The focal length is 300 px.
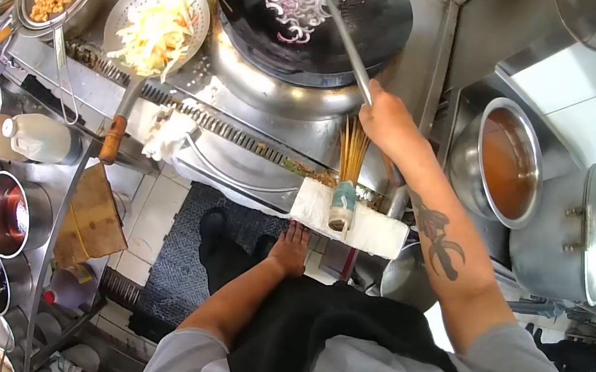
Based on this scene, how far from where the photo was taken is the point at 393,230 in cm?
67.9

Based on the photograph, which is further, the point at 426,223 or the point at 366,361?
the point at 426,223

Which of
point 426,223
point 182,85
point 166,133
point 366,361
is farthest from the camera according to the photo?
point 182,85

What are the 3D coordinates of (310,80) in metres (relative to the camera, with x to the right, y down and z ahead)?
(0.026, -0.223, 0.604)

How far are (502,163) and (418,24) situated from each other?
543mm

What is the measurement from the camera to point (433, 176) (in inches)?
14.30

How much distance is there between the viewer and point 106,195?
78.0 centimetres

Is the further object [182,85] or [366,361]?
[182,85]

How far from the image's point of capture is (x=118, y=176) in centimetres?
100.8

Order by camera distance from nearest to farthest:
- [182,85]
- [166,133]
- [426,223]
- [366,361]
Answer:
[366,361]
[426,223]
[166,133]
[182,85]

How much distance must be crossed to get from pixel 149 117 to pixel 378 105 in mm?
470

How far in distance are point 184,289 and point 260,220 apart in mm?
501

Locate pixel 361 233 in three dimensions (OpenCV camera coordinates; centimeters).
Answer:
(14.3, 11.0, 65.7)

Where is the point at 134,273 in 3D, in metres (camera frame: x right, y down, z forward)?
(-0.765, 0.429, 1.206)

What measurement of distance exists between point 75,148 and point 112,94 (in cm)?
14.9

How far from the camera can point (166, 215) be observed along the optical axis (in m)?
1.27

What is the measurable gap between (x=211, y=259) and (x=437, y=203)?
2.903ft

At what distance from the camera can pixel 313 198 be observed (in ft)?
2.04

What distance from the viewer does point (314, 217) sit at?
0.62 meters

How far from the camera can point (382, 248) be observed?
0.67 metres

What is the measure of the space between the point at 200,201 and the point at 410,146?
110.0cm

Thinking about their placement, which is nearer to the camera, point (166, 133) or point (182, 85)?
point (166, 133)

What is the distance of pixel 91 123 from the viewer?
1.18 metres
